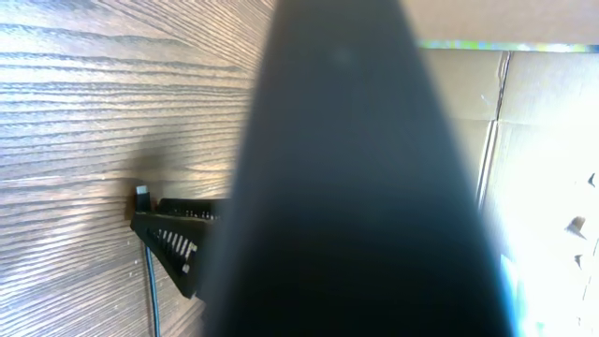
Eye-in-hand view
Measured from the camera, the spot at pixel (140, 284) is 28.1 centimetres away.
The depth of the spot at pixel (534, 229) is 93.3 centimetres.
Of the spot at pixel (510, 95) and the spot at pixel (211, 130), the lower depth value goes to the spot at pixel (211, 130).
